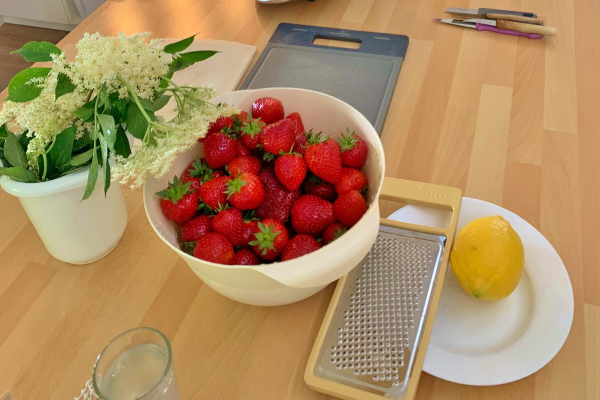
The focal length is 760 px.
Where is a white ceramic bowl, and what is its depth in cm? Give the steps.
Pixel: (309, 264)
Opposite edges: (228, 297), (354, 109)
Apparent span = √((354 - 228)² + (297 - 109)²) = 226 px
Physical span ≈ 21.9 cm
Distance = focal length · physical span / apparent span = 760 · 21.9 / 226 = 73.6 cm
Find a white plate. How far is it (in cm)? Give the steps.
Pixel: (504, 320)
Opposite edges: (493, 205), (500, 383)
Apparent span = √((500 - 493)² + (383 - 205)²) = 178 px
Physical span ≈ 18.0 cm
Distance = focal length · physical span / apparent span = 760 · 18.0 / 178 = 76.9 cm
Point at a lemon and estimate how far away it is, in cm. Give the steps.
Pixel: (488, 258)
Opposite edges: (487, 217), (488, 300)
Apparent span = √((488 - 487)² + (300 - 217)²) = 83 px
Physical span ≈ 8.2 cm
Distance = focal length · physical span / apparent span = 760 · 8.2 / 83 = 75.1 cm
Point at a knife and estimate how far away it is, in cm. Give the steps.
Pixel: (486, 27)
Opposite edges: (435, 19), (540, 37)
Apparent span = √((540 - 435)² + (37 - 19)²) = 107 px
Physical span ≈ 16.5 cm
Distance = focal length · physical span / apparent span = 760 · 16.5 / 107 = 117.2 cm
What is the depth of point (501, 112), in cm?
102.2
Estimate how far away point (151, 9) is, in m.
1.267
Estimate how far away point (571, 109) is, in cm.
101.7
